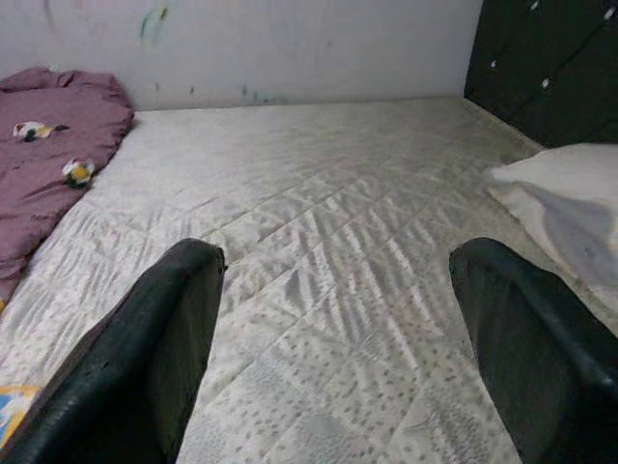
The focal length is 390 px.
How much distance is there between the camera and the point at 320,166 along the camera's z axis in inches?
40.84

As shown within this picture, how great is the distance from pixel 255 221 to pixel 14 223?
463mm

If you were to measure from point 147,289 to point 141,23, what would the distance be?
1.474 meters

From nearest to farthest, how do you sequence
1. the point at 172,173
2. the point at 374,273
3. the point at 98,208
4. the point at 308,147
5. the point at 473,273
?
the point at 473,273
the point at 374,273
the point at 98,208
the point at 172,173
the point at 308,147

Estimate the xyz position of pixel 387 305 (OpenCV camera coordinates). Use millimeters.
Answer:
(125, 122, 627)

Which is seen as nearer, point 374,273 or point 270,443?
point 270,443

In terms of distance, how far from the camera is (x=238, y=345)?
0.564 meters

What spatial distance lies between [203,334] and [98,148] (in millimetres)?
1146

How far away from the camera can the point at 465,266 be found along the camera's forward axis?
99 mm

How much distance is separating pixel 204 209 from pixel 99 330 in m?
0.827

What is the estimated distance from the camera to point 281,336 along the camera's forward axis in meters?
0.577

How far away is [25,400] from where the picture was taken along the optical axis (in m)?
0.493

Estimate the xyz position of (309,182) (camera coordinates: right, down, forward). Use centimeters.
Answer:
(0.1, -11.3, 96.5)

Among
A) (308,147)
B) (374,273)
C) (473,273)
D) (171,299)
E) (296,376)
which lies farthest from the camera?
(308,147)

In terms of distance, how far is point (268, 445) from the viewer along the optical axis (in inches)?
17.74

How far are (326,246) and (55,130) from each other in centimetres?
92.2

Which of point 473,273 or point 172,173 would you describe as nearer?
point 473,273

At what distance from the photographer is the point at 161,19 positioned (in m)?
1.281

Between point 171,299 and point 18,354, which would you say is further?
point 18,354

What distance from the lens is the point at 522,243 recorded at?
772 mm

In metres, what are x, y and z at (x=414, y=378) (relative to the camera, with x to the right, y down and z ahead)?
(0.139, 0.196, 0.520)

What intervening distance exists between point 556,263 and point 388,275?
31.6 cm

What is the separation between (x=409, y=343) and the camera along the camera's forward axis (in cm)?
56.6
